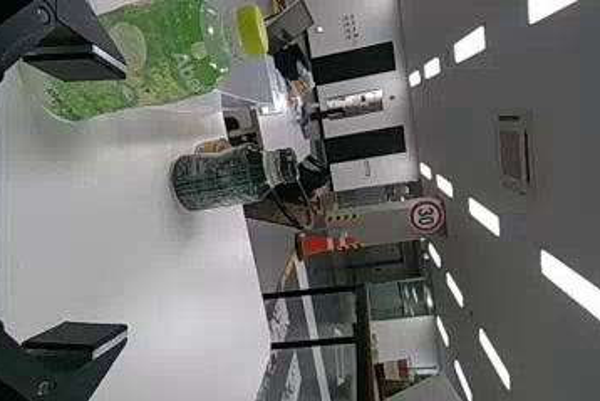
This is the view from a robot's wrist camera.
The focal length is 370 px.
- real length of the bottle seen at 230,178? [centimetres]
- Roughly 13.8 cm.
- What width must the gripper clear to close on the bottle seen at 230,178? [centimetres]
- Roughly 5.7 cm.
